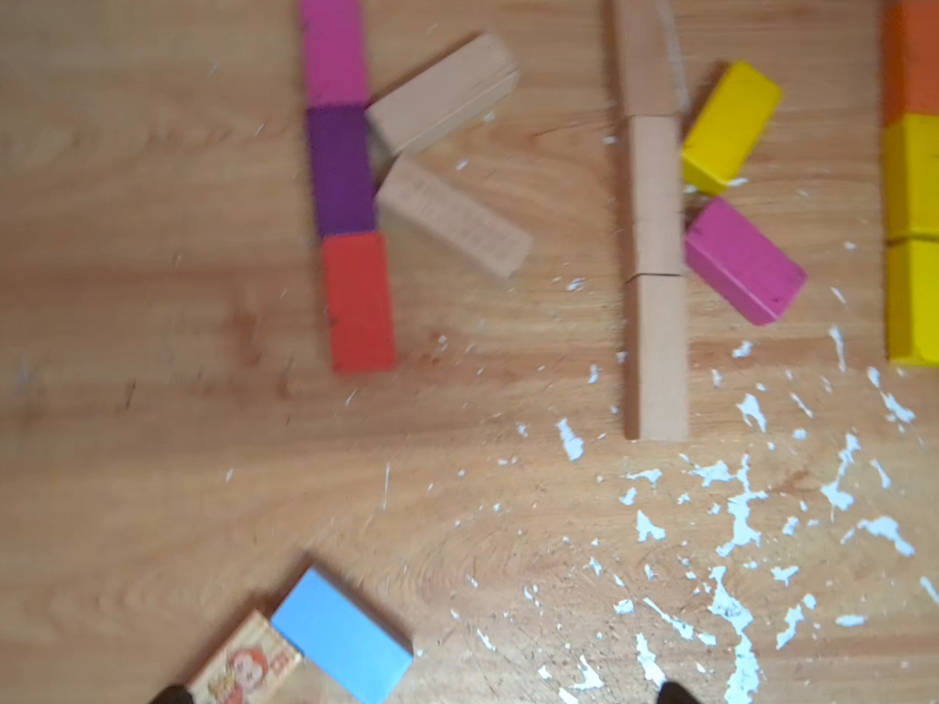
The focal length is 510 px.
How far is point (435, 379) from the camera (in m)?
0.250
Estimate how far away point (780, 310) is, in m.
0.250
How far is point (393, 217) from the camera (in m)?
0.247
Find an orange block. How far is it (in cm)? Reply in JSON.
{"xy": [919, 24], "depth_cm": 27.3}
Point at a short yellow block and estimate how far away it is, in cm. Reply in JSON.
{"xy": [919, 143], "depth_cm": 26.5}
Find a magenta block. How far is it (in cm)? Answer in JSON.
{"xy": [733, 257], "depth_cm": 25.1}
